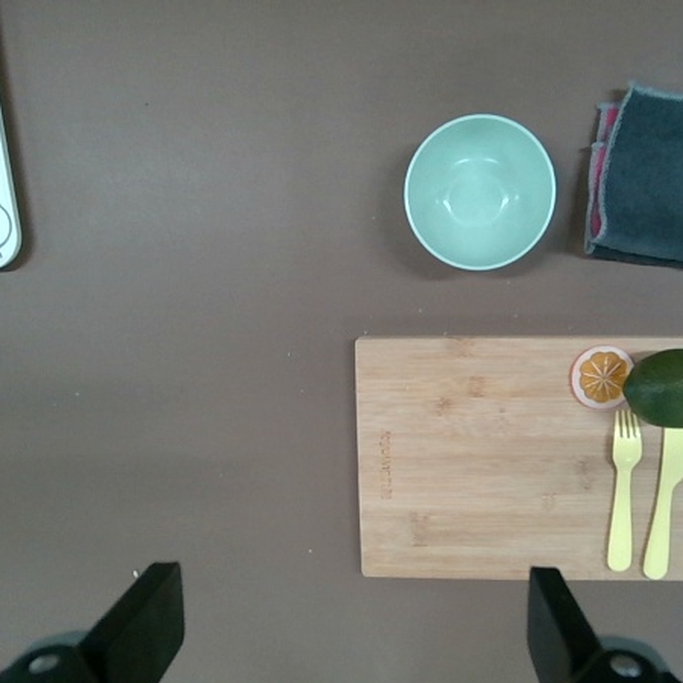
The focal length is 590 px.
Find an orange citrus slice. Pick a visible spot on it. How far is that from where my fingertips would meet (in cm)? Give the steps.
Where the fingertips would meet: pixel (361, 580), depth ≈ 16.4 cm
Orange citrus slice: pixel (600, 371), depth ≈ 52.3 cm
Ahead = object depth − fingertip depth = 52.3 − 16.4 = 35.9 cm
Right of the fingertips ≈ 19.0 cm
Down from the fingertips ≈ -5.6 cm
Straight-line distance = √(ahead² + right² + down²) = √(35.9² + 19.0² + (-5.6)²) = 41.0 cm
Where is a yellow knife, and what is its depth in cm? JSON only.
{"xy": [674, 439], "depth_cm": 53.3}
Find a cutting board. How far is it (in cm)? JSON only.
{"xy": [489, 474], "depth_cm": 55.3}
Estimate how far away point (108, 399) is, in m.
0.577
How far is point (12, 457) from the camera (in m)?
0.594
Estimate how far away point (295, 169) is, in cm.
52.5
